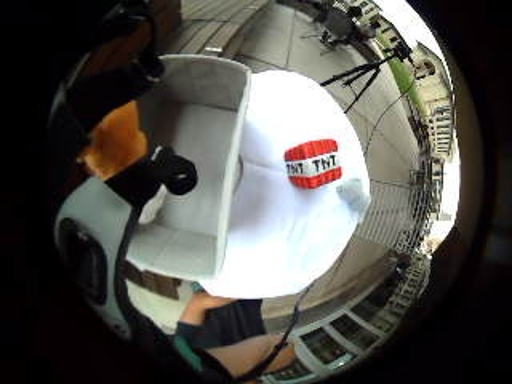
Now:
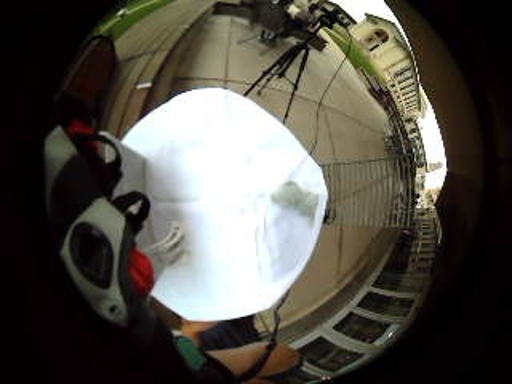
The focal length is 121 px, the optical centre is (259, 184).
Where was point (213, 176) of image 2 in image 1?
hidden
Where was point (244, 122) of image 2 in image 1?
[331, 118]
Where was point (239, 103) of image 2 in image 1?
[329, 100]
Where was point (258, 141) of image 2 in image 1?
[338, 138]
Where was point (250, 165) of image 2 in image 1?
hidden
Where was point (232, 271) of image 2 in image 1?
[290, 244]
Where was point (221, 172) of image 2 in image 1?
hidden
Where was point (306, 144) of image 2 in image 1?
hidden
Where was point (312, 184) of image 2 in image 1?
[362, 189]
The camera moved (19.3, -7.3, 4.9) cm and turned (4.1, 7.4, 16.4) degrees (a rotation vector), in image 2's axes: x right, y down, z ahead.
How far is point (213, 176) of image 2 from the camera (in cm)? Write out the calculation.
In image 1: hidden, so can't triangulate
Depth by eye ≈ 33.0 cm
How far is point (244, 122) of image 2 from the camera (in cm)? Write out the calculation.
In image 1: (331, 118)
Lens distortion: too large to triangulate
Depth by eye ≈ 37.3 cm
